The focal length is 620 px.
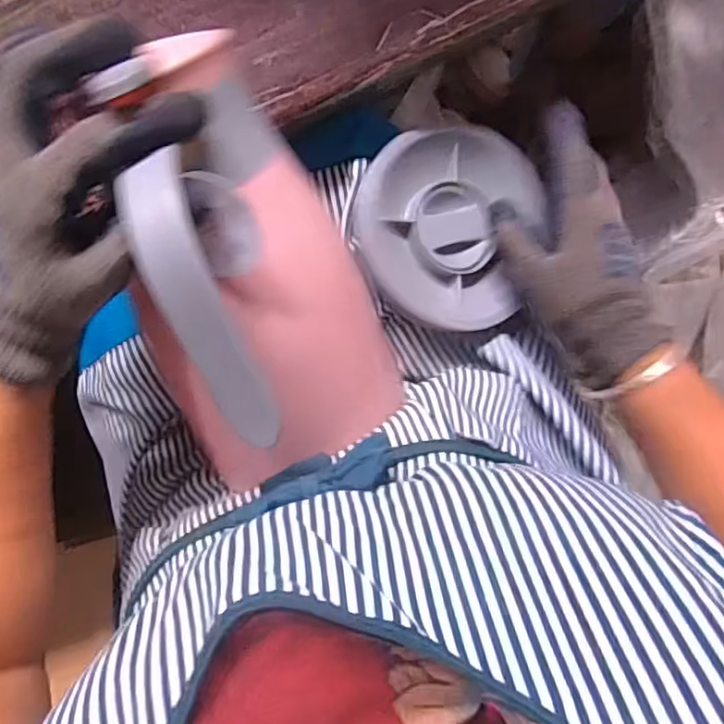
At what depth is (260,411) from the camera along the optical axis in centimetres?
27.6

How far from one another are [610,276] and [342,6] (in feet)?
0.75

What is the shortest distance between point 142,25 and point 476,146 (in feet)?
0.75

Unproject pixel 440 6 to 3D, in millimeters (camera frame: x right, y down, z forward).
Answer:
(44, -210, 359)

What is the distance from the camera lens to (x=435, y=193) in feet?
1.34

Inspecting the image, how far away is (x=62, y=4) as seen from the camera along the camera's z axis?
0.33 m

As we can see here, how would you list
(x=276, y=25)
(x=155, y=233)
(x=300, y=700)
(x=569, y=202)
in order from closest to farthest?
(x=300, y=700) < (x=155, y=233) < (x=276, y=25) < (x=569, y=202)

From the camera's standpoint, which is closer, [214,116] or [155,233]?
[155,233]

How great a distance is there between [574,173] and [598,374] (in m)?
0.13

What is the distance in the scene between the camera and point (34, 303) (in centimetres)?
25.1

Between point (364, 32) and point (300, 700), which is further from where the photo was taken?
point (364, 32)

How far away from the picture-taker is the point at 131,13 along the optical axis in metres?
0.34

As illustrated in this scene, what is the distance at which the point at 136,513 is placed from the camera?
42.4 cm

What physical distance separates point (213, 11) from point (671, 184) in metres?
0.43

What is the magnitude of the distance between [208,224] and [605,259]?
25.2 centimetres

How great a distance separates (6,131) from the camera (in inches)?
9.07

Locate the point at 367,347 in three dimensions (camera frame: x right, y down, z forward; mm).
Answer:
(0, -11, 388)

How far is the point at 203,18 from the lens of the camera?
346 millimetres

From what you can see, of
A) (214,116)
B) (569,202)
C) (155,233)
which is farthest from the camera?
(569,202)

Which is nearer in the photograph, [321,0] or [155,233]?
[155,233]

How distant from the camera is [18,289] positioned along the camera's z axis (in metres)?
0.25

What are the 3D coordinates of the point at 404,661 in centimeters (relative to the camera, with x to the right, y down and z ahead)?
(1.0, 8.7, 19.1)

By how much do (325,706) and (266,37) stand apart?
34.1 cm
